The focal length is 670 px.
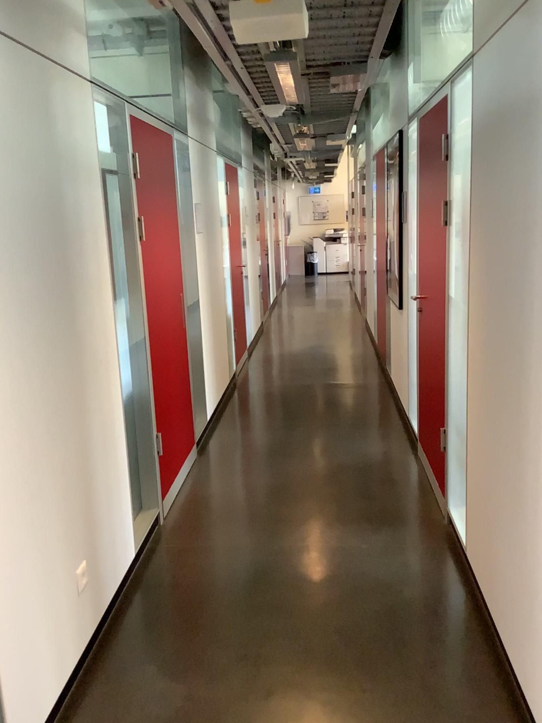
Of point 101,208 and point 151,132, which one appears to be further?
point 151,132

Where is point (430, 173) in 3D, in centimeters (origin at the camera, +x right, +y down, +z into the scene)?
(87, -103, 366)

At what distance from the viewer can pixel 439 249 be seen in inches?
147

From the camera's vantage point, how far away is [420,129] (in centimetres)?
369

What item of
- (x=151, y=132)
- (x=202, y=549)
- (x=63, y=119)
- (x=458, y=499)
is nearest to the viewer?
(x=63, y=119)

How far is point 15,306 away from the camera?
77.0 inches

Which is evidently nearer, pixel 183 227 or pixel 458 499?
pixel 458 499

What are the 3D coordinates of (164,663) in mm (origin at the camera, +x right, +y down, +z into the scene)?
(-390, 1103, 2477)

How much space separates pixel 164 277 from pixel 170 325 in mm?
292

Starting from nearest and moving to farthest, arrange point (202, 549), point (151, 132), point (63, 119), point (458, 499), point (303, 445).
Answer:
point (63, 119) < point (458, 499) < point (202, 549) < point (151, 132) < point (303, 445)

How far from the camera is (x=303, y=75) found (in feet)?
11.7

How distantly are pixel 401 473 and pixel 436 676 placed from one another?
1.84 meters

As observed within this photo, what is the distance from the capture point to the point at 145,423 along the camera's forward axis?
11.2 feet

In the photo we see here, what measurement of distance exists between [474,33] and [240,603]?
94.4 inches

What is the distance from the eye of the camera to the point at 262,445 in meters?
4.75

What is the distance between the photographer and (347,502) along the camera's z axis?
3.78m

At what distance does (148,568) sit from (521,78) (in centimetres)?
253

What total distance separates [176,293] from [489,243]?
7.68ft

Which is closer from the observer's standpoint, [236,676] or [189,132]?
[236,676]

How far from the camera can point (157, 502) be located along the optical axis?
3.63m

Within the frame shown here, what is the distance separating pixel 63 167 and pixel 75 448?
1.01m

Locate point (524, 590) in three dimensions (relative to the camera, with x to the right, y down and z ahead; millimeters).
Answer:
(759, 685, 2034)

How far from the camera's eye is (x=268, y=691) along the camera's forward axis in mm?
2308
